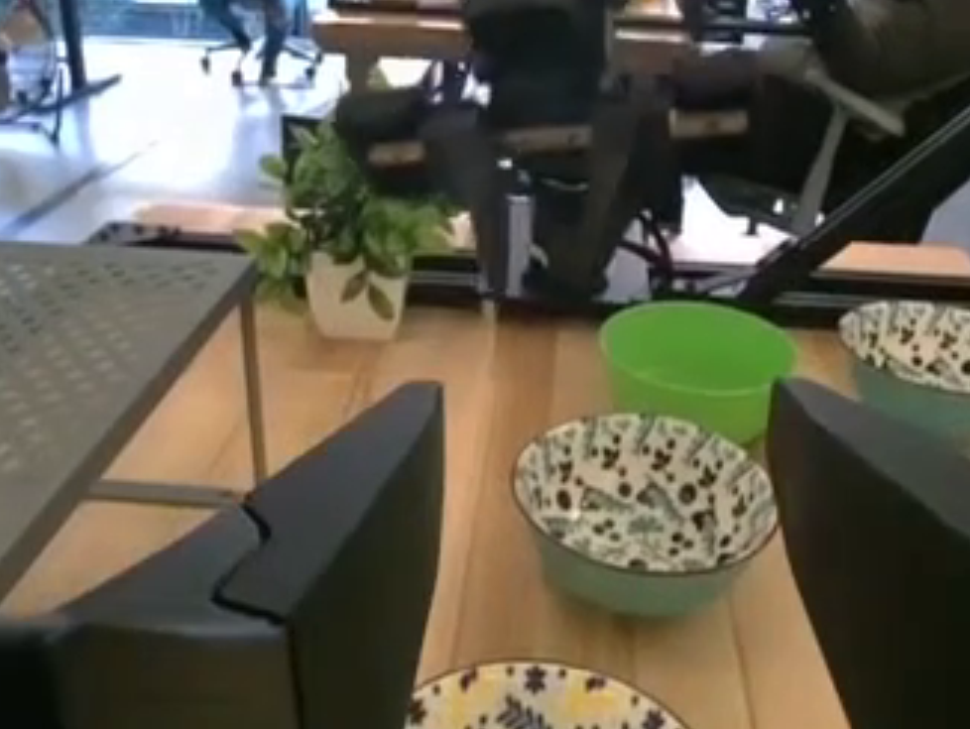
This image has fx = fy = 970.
The distance separating the yellow patterned bowl at x=513, y=724 from the fingertips is 0.258 m.
The lateral offset of the green bowl at x=647, y=501 from the gripper fingertips is 0.050 m to the right.
Only counting the approach direction, the green bowl at x=647, y=501 is forward of the fingertip plane by 0.316 m.
